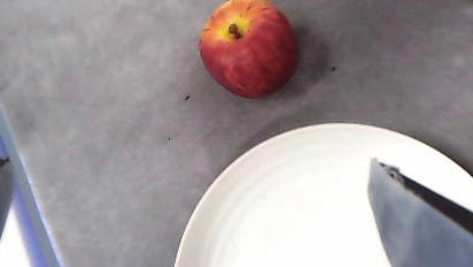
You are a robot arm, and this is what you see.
Say how far the tool tip is from the apple @ (248, 45). Use centimeters. No need to be exact. Just the number.
Answer: 23
I need to line up with the plate @ (281, 249). How far sideways (centimeters)? No need to be exact.
Answer: right by 5
Project the fingertip-to-plate @ (281, 249) vector onto the approach axis: how long is it (centimeters)? No need to be exact. Just the number.
Answer: 16
Seen from my wrist camera, is the plate @ (281, 249) above or below my line, and how far (centimeters)? No need to be exact.
Answer: down by 16
